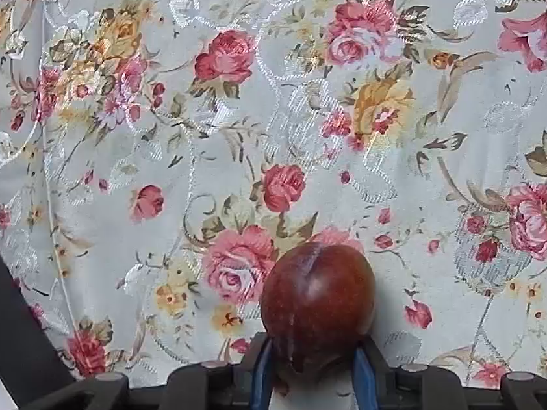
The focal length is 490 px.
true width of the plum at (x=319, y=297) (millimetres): 32
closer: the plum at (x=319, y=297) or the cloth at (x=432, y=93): plum
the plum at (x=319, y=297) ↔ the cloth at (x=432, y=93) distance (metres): 0.084
